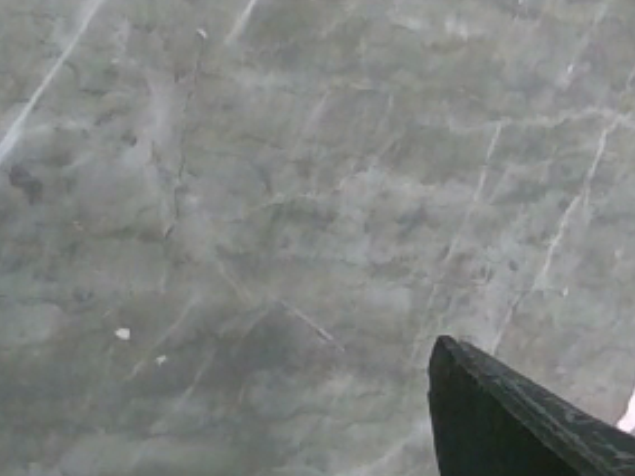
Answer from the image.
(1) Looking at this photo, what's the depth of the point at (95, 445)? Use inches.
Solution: 8.2 in.
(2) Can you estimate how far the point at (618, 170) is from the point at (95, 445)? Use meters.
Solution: About 0.156 m.
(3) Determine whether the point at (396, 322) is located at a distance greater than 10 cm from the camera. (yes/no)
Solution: yes
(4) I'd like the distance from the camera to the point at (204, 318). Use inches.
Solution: I'd estimate 8.6 in.
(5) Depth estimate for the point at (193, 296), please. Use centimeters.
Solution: I'd say 21.7 cm.
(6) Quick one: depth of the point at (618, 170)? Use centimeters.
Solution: It's 27.0 cm away.
